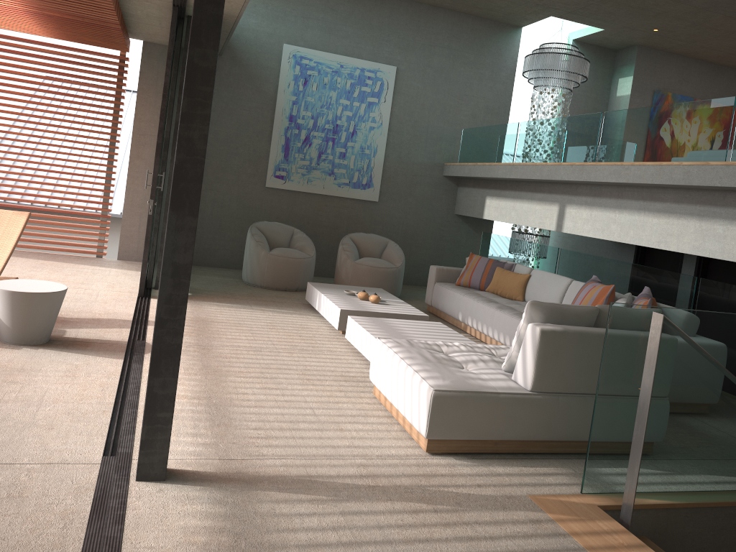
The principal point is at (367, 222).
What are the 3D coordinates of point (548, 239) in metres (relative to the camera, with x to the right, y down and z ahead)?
(2.84, 0.27, 9.97)

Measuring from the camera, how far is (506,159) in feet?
28.1

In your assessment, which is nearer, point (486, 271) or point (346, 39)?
point (486, 271)

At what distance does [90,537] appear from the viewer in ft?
7.40

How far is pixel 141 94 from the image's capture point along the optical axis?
8543 mm

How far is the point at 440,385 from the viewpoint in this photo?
3417mm

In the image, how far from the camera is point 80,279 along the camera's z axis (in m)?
6.98

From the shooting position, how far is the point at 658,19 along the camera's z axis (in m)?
8.87

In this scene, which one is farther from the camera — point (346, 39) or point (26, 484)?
point (346, 39)

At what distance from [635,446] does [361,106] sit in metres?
7.13

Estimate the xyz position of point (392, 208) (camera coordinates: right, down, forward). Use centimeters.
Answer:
(37, -21, 976)

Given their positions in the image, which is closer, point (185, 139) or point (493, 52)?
point (185, 139)

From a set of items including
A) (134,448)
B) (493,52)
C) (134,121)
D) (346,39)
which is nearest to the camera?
(134,448)

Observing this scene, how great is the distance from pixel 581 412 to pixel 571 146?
422 centimetres

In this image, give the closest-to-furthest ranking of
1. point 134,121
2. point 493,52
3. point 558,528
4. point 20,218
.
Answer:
1. point 558,528
2. point 20,218
3. point 134,121
4. point 493,52

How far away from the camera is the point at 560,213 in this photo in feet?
24.3

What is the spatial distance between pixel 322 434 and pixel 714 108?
168 inches

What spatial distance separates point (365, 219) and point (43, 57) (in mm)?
4864

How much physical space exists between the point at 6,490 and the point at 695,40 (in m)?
10.3

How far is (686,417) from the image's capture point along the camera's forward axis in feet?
11.0

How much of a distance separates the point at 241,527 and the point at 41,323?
269 cm

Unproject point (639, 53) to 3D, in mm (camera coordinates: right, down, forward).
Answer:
(4385, -2734, 10265)

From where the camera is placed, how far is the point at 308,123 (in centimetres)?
923
